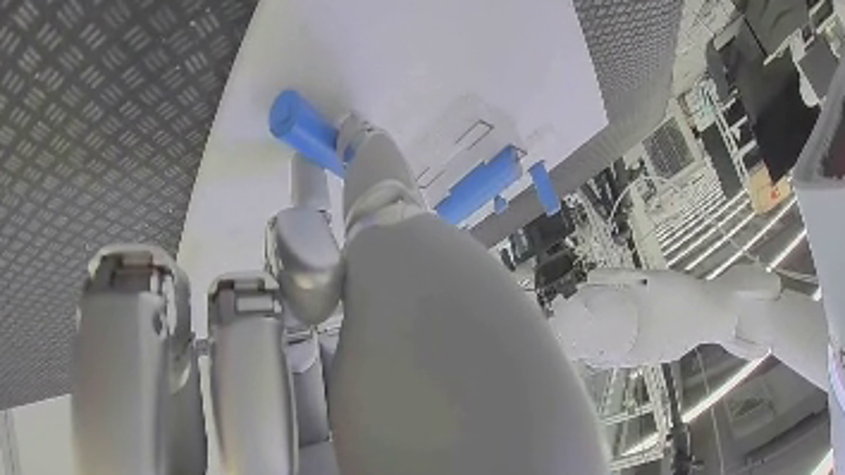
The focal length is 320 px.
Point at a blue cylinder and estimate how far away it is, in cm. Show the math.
Location: (297, 122)
Edges: (296, 151), (324, 119)
Span in the image = √((324 - 296)² + (151 - 119)²) = 43 px
True span ≈ 1.4 cm
Depth = focal length × true span / span in the image = 320 × 1.4 / 43 = 10.4 cm
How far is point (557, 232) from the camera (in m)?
1.736
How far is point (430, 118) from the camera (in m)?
0.155
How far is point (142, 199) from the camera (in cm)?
11.3
